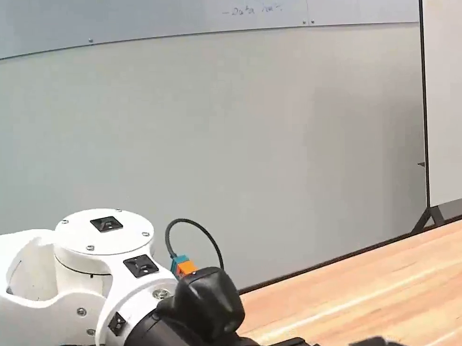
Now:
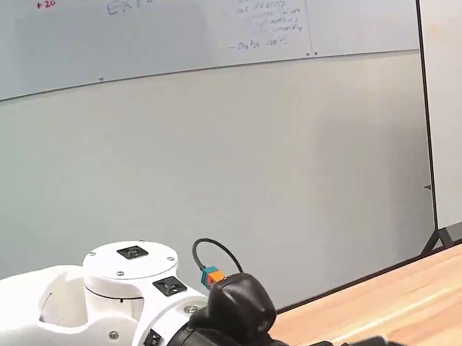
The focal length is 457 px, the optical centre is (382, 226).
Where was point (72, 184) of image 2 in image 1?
[59, 148]
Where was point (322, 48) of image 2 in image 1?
[319, 17]
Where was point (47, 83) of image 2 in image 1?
[36, 44]
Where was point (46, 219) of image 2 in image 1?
[32, 183]
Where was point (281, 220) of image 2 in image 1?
[272, 192]
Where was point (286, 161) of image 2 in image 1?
[278, 131]
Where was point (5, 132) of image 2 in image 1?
out of view
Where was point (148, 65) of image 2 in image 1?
[139, 28]
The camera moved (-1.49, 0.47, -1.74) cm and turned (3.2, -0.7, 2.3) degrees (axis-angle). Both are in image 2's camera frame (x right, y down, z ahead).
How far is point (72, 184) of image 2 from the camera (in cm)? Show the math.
Match in image 1: (59, 148)
Lens distortion: too large to triangulate
Depth by eye ≈ 160.4 cm
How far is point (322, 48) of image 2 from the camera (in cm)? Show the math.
Match in image 1: (319, 17)
Lens distortion: small
Without the rotation = (319, 17) rotated by (-3.2, 0.7, -2.3) degrees = (318, 50)
Shift in x = 318 − 322 = -4 px, too small to triangulate
Depth by eye ≈ 202.5 cm
